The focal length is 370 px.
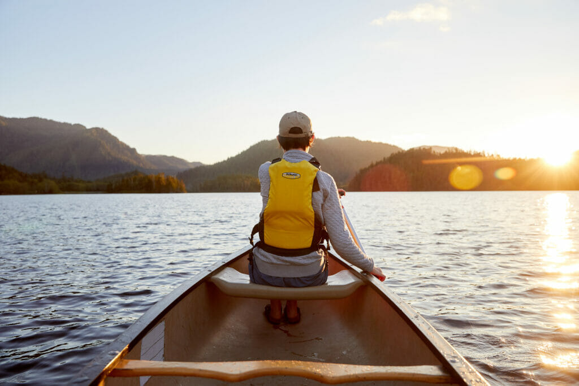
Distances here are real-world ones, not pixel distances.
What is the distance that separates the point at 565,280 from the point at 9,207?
225 feet

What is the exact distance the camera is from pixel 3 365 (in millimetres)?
4855

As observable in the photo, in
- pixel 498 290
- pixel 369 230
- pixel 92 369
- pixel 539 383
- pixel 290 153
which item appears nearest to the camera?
pixel 92 369

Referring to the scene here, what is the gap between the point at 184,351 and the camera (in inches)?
139

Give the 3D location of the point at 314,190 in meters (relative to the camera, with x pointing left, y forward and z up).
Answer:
(-0.24, 3.50, 0.03)

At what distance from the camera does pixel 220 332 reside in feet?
14.1

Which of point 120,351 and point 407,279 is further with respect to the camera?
point 407,279

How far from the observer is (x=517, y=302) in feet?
24.9

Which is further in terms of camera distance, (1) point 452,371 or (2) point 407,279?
(2) point 407,279

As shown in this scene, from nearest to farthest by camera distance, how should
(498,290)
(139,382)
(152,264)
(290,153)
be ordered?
(139,382), (290,153), (498,290), (152,264)

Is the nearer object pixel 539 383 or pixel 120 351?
pixel 120 351

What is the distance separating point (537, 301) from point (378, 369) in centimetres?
729

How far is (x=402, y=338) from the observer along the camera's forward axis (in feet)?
10.6

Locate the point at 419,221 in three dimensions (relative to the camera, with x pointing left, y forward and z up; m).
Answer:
(-9.94, 27.88, -2.20)

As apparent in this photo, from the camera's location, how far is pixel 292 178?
3455mm

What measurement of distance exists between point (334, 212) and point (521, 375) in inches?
132

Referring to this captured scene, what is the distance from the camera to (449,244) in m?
16.1

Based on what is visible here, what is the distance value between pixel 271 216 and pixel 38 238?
19676 millimetres

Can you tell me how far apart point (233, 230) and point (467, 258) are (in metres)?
13.9

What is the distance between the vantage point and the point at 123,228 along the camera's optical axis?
944 inches

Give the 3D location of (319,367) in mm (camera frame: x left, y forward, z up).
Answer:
(-180, 2219, -1057)

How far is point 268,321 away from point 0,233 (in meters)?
23.1

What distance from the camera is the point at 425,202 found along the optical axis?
67250mm
